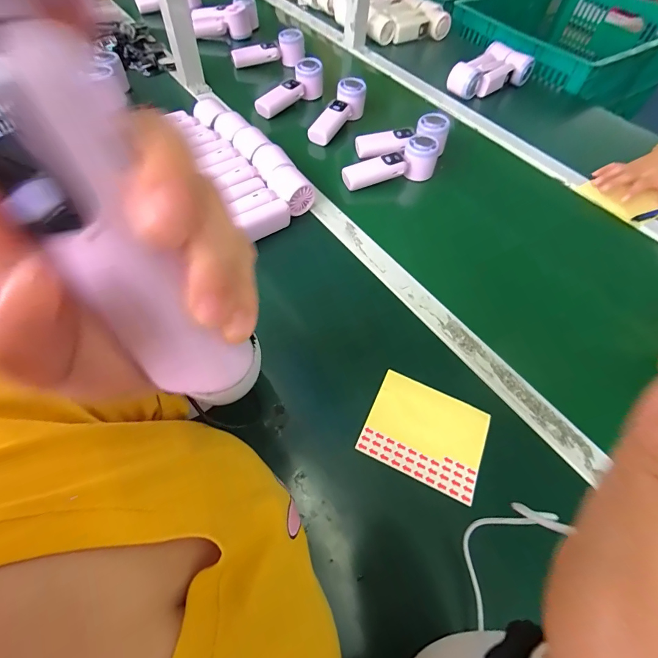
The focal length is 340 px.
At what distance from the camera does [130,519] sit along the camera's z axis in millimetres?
177

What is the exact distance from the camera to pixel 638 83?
1.034 metres

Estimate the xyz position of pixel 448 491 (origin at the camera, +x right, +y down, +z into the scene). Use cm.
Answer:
(11.7, 15.8, 33.0)

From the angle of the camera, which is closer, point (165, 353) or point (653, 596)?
point (653, 596)

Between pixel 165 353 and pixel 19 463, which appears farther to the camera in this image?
pixel 19 463

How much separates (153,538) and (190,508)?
1.05 inches

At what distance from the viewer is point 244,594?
7.59 inches

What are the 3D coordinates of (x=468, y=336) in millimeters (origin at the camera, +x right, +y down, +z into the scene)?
(176, 10, 429)

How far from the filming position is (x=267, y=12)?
1068mm

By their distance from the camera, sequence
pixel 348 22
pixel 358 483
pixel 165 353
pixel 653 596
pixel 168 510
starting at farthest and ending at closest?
pixel 348 22 → pixel 358 483 → pixel 168 510 → pixel 165 353 → pixel 653 596

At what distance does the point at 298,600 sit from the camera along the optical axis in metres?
0.207

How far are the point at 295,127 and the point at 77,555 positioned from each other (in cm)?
79.7

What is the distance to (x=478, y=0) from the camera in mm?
1006

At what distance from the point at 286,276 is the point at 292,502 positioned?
37.0 centimetres

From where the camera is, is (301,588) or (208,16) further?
(208,16)

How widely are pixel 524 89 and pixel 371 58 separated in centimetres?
39.5

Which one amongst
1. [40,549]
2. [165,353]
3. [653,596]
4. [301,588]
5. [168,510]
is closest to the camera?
[653,596]

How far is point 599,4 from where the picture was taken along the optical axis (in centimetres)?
119.6

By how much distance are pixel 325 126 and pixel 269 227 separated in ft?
0.954

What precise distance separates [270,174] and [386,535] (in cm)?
57.5

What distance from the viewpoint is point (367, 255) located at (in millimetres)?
494

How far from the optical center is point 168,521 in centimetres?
19.0

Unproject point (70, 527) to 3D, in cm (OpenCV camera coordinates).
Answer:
(-12.1, 9.3, 15.9)
